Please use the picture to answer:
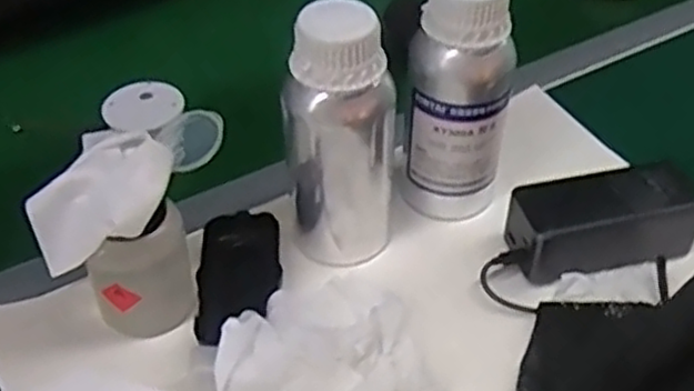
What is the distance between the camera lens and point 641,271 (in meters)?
0.529

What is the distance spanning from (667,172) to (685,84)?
0.713 feet

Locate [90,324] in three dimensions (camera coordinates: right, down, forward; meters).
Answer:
(-0.167, 0.084, 0.504)

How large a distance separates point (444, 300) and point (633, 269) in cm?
13.9

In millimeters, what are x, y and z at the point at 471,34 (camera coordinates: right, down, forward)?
(78, -100, 472)

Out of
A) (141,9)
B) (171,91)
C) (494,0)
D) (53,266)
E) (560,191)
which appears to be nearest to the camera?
(53,266)

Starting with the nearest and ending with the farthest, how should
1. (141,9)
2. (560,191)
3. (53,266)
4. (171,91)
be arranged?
(53,266)
(560,191)
(171,91)
(141,9)

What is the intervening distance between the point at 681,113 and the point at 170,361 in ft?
1.669

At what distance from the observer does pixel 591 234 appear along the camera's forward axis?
0.506 metres

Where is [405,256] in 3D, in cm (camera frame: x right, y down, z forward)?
(4.2, 4.4, 54.6)

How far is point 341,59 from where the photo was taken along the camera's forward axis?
0.432 metres

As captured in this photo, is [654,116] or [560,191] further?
[654,116]

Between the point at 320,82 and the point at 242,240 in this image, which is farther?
the point at 242,240

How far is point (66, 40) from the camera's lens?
75.5cm

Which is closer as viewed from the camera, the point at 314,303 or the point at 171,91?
the point at 314,303

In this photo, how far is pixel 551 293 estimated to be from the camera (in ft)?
1.692

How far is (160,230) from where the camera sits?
46.3cm

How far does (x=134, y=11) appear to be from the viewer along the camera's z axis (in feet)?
2.618

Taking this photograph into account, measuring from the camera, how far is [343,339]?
465 mm

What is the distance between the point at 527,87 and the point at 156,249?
36.5cm

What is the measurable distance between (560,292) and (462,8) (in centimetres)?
20.3

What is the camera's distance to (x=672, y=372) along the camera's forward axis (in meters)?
0.417

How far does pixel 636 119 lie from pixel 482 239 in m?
0.239
